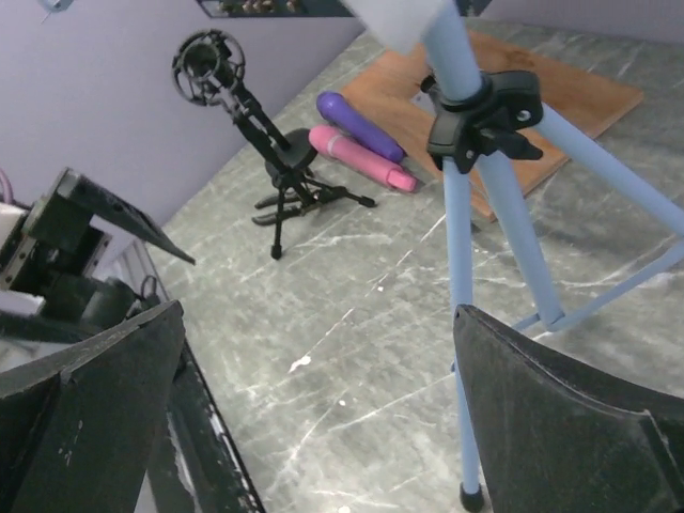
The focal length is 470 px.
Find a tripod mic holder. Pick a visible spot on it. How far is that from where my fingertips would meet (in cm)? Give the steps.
Where the fingertips would meet: at (316, 312), depth ≈ 14.9 cm
Tripod mic holder: at (207, 64), depth ≈ 58.6 cm
Forward = object depth - fingertip depth = 58.6 - 14.9 = 43.7 cm
Right of the fingertips ≈ -15.5 cm
Down from the fingertips ≈ -25.9 cm
Straight-line distance = √(forward² + right² + down²) = √(43.7² + (-15.5)² + (-25.9)²) = 53.1 cm
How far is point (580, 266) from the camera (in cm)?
45.8
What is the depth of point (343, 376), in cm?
52.7
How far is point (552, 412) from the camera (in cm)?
8.1
